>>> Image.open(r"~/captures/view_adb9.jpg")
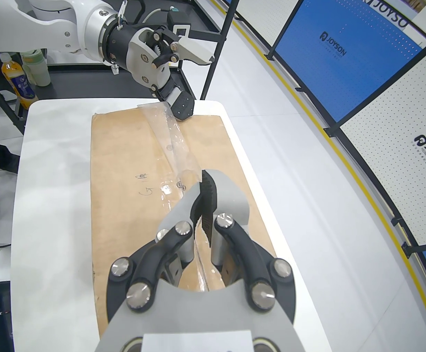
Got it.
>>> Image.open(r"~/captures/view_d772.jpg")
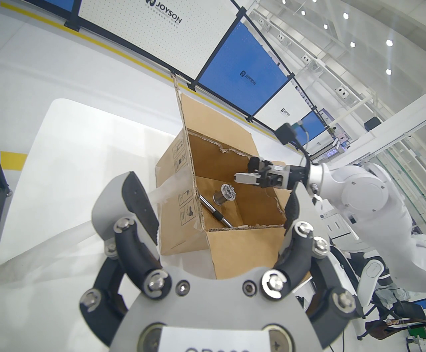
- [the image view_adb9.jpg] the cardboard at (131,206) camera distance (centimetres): 21.4
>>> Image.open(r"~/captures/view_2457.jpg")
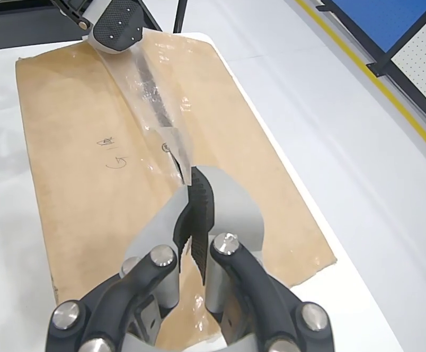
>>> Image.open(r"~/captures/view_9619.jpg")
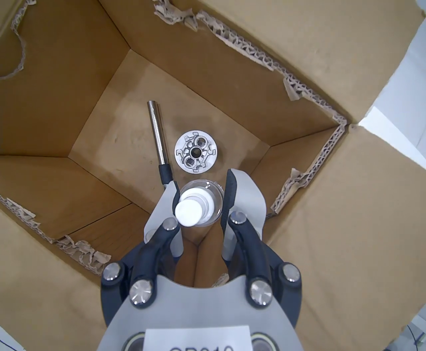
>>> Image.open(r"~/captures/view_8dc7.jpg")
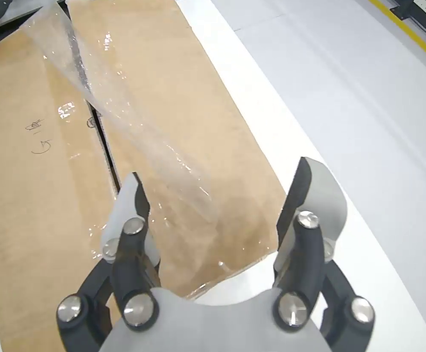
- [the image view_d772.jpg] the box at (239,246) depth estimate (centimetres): 27.0
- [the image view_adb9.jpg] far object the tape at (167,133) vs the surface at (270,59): surface at (270,59)
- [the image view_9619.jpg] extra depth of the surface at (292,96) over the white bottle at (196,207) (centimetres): 3.8
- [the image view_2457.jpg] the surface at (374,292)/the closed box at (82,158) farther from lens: surface at (374,292)
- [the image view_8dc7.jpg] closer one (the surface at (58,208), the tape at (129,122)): surface at (58,208)
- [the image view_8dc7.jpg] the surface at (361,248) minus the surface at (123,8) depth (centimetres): 9.2
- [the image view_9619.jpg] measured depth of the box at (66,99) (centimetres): 21.8
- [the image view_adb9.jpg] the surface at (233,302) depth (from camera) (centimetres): 5.7
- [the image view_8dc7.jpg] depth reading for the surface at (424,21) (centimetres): 126.8
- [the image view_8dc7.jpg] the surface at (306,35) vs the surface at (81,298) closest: surface at (81,298)
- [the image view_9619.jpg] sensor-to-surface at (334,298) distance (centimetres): 12.9
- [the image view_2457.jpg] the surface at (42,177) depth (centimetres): 20.5
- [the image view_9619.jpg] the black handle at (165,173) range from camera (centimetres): 26.5
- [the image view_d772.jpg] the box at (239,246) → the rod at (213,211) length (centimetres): 20.6
